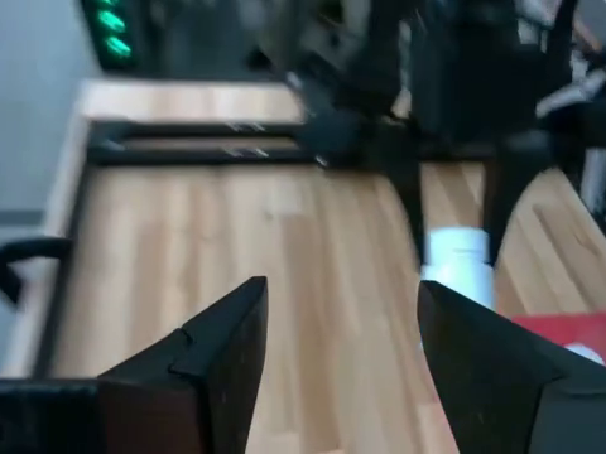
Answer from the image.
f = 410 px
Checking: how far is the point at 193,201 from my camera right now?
54.8 cm
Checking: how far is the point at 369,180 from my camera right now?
60.9 cm
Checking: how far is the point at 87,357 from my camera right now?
41.7 cm
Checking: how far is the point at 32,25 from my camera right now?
221.9 cm
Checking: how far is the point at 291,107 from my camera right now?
67.4 cm
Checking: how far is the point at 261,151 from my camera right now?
60.1 cm
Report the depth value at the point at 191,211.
53.9 cm
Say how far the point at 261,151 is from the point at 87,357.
34.4 cm
